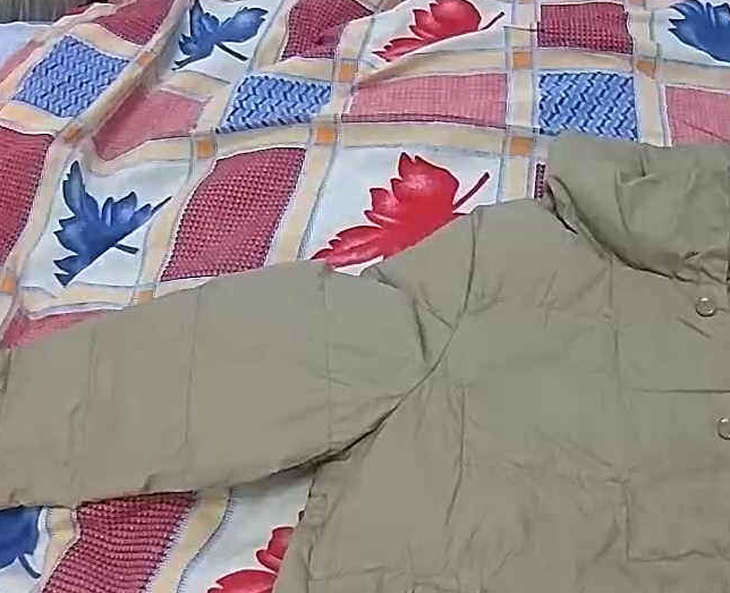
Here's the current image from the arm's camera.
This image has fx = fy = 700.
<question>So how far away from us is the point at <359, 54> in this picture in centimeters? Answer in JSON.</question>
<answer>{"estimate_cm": 69.3}</answer>
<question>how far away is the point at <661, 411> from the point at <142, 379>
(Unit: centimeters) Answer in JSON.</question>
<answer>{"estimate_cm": 36.5}</answer>
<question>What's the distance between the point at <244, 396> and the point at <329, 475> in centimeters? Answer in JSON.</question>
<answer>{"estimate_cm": 8.1}</answer>
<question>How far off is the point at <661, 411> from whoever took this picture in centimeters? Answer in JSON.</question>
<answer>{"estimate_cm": 40.8}</answer>
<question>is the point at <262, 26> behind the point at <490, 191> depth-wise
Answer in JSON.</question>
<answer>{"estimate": true}</answer>
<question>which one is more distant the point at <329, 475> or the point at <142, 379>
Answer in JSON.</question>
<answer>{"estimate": "point at <142, 379>"}</answer>
